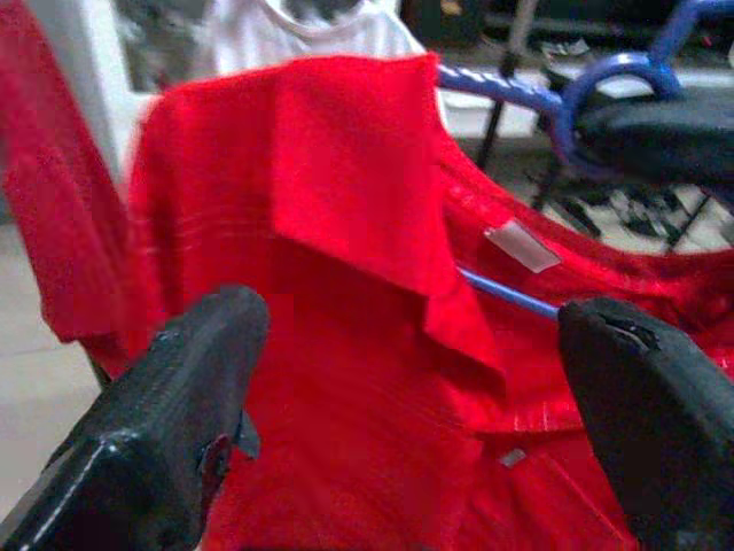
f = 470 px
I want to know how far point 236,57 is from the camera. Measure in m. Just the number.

0.653

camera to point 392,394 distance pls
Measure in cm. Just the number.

23.9

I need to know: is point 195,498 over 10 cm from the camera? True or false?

False

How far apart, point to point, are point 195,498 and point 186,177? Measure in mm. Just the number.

156

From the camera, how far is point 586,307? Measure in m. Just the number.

0.093

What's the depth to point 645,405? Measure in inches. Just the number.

2.8

